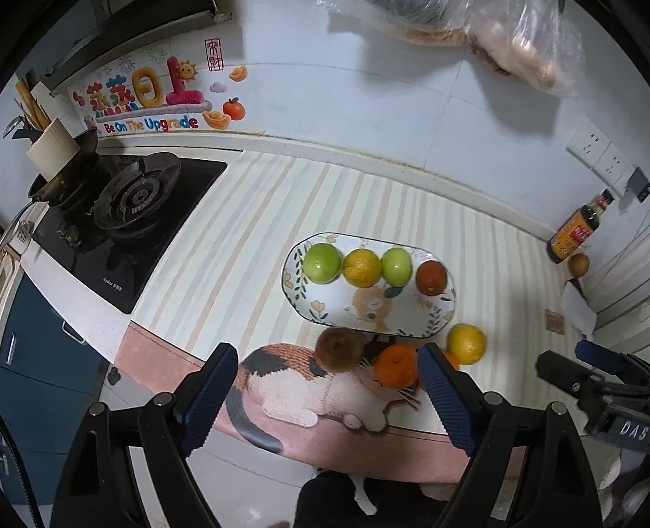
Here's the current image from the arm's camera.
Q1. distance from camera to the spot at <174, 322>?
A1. approx. 36.5 centimeters

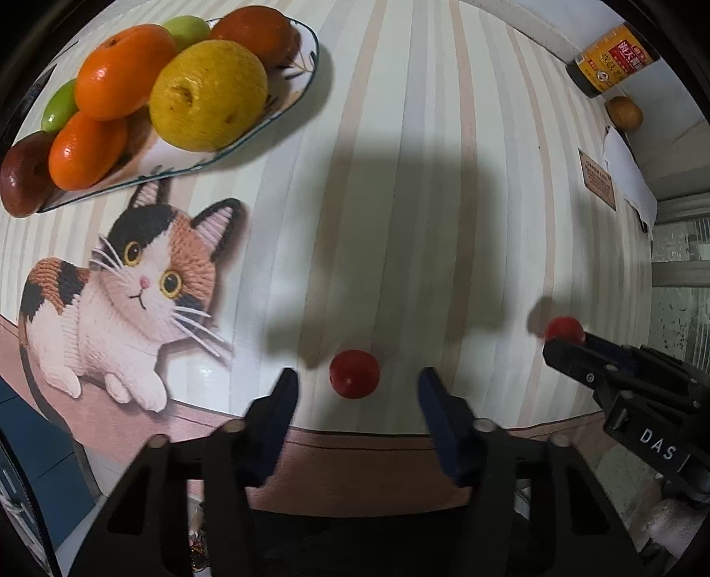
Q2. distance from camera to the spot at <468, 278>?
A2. approx. 16.1 centimeters

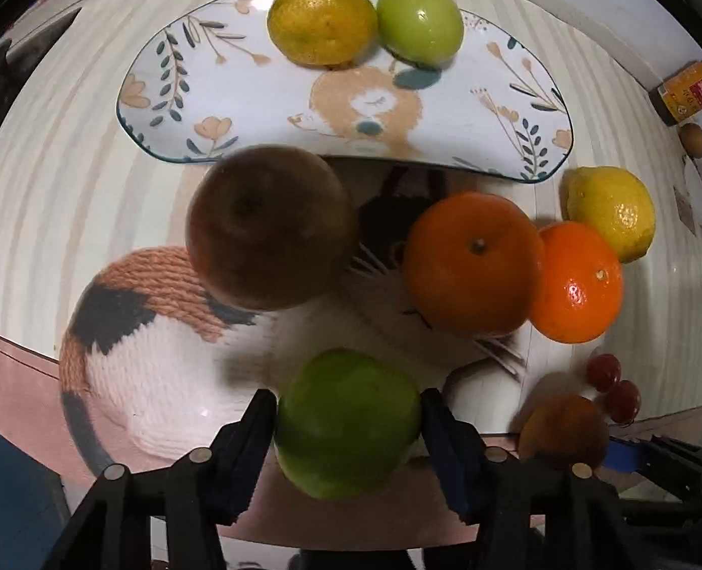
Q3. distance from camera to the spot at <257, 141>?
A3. approx. 13.7 centimeters

